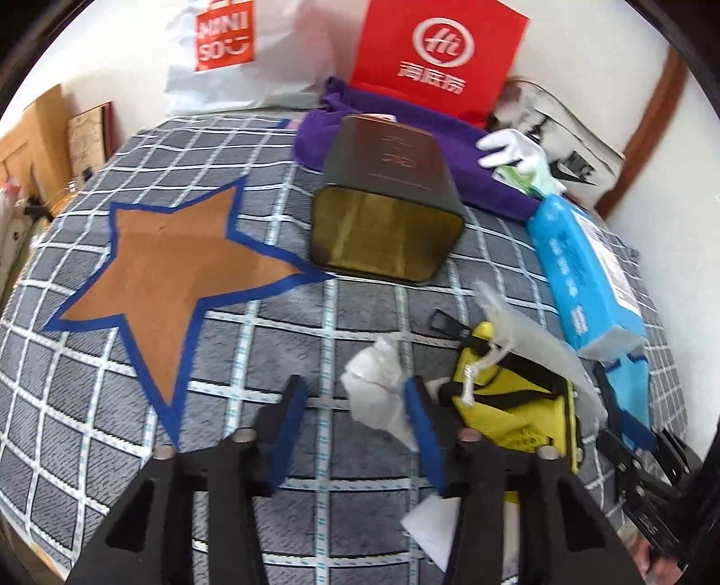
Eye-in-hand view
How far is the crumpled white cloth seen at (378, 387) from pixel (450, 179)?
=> 12.6 centimeters.
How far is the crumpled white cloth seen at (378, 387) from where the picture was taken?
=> 11.3 centimeters.
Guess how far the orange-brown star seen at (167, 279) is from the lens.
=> 13.8 centimeters.
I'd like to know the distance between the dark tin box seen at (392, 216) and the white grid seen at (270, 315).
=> 8.1 centimeters.
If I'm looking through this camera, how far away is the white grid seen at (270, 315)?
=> 14.2 centimeters.
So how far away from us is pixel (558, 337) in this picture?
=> 18.3 centimeters.
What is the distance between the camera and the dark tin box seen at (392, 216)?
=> 13.1 centimeters.
